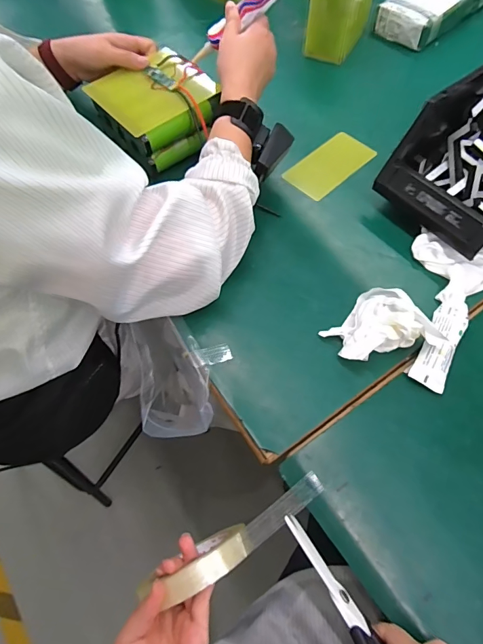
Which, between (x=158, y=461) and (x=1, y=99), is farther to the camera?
(x=158, y=461)

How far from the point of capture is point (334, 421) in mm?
390

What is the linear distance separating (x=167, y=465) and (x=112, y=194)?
0.91 meters

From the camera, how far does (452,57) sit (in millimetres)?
685

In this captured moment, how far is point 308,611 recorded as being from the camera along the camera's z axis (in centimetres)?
46.3

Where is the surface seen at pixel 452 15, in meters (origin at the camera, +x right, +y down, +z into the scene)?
(0.376, -0.546, 0.689)

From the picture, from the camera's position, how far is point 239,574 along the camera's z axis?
2.442 feet

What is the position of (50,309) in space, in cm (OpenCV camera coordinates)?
(-22.5, -1.4, 46.8)

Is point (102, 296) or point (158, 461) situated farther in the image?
point (158, 461)

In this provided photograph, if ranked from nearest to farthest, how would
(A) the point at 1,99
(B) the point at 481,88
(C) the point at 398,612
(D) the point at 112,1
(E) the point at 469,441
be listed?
(A) the point at 1,99, (C) the point at 398,612, (E) the point at 469,441, (B) the point at 481,88, (D) the point at 112,1

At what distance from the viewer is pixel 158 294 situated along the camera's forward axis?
403 millimetres

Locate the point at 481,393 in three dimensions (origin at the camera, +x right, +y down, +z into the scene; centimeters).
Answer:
(25.1, 7.5, 39.4)

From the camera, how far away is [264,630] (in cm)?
46.6

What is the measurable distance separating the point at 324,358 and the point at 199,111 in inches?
13.99

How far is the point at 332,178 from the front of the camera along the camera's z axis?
1.806 feet

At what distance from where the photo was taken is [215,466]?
1.08 metres

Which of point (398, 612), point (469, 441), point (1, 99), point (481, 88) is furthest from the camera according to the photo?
point (481, 88)

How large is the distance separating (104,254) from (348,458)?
0.951 ft

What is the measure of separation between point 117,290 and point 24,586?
3.089ft

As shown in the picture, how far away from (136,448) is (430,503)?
0.85m

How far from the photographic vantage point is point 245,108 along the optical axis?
1.476ft

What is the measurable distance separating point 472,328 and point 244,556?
1.125 ft

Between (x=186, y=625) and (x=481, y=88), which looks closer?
(x=186, y=625)
